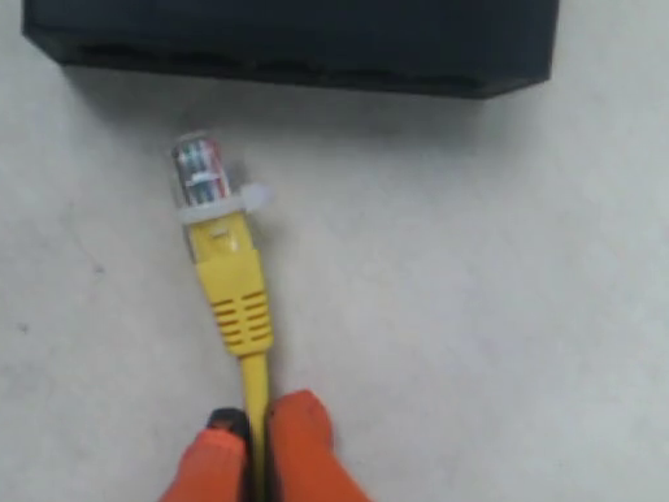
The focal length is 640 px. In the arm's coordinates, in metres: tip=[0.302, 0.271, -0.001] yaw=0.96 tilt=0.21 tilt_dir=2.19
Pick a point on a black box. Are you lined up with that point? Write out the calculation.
Black box: at (465, 48)
Going straight down, the gripper lands at: (254, 444)
Gap right in the image ≈ 0.027 m
Gap up in the image ≈ 0.073 m
Image right, in the arm's axes = (cos(yaw), sin(yaw)) = (cos(0.96), sin(0.96)) = (0.574, 0.819)
Image up, in the arm's axes = (-sin(yaw), cos(yaw)) = (-0.819, 0.574)
Move = gap right × image right + gap up × image up = 0.027 × (0.574, 0.819) + 0.073 × (-0.819, 0.574) = (-0.044, 0.064) m
Target = tip + move = (0.302, 0.271) + (-0.044, 0.064) = (0.258, 0.335) m
Distance to move = √((-0.044)² + 0.064²) = 0.078 m
Lined up (within 0.02 m)? 0.078 ≥ 0.02, so no
